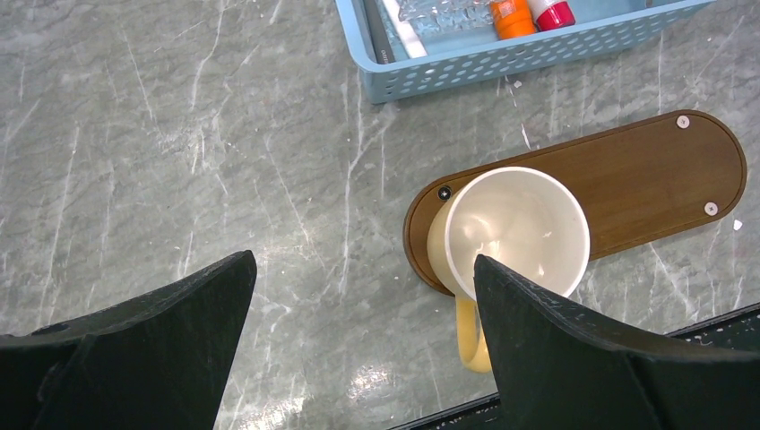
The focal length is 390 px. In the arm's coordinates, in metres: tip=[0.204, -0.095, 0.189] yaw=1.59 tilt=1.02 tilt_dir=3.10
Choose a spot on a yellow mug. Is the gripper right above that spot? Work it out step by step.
Yellow mug: at (510, 219)
Where the gripper would land: (351, 266)
Error right in the picture: about 0.112 m
Error up in the picture: about 0.035 m
Picture right, in the arm's axes = (cos(yaw), sin(yaw)) = (cos(1.59), sin(1.59)) = (-0.019, 1.000)
Picture up, in the arm's axes = (-sin(yaw), cos(yaw)) = (-1.000, -0.019)
Move = error right * picture right + error up * picture up = 0.112 * (-0.019, 1.000) + 0.035 * (-1.000, -0.019) = (-0.037, 0.111) m
Target = tip + move = (0.204, -0.095) + (-0.037, 0.111) = (0.167, 0.016) m
Length of the move = sqrt((-0.037)^2 + 0.111^2) = 0.117 m
Lined up (within 0.02 m)? 0.117 >= 0.02, so no
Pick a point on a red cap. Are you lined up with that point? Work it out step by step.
Red cap: at (557, 17)
Where the gripper would land: (351, 266)
Error right in the picture: about 0.172 m
Error up in the picture: about 0.215 m
Picture right, in the arm's axes = (cos(yaw), sin(yaw)) = (cos(1.59), sin(1.59)) = (-0.019, 1.000)
Picture up, in the arm's axes = (-sin(yaw), cos(yaw)) = (-1.000, -0.019)
Move = error right * picture right + error up * picture up = 0.172 * (-0.019, 1.000) + 0.215 * (-1.000, -0.019) = (-0.218, 0.168) m
Target = tip + move = (0.204, -0.095) + (-0.218, 0.168) = (-0.014, 0.073) m
Length of the move = sqrt((-0.218)^2 + 0.168^2) = 0.275 m
Lined up (within 0.02 m)? 0.275 >= 0.02, so no
